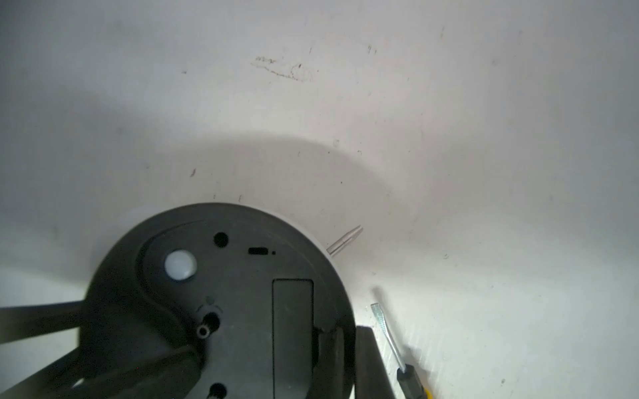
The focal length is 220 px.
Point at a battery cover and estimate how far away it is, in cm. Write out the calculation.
Pixel: (292, 328)
Endpoints: (272, 339), (312, 339)
Span in pixels = 312 - 272 = 40 px
True span ≈ 1.7 cm
Distance from the camera = focal length × true span / span in pixels = 220 × 1.7 / 40 = 9.3 cm
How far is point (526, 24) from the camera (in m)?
0.128
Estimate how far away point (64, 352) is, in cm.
14.2
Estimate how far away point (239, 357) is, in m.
0.097
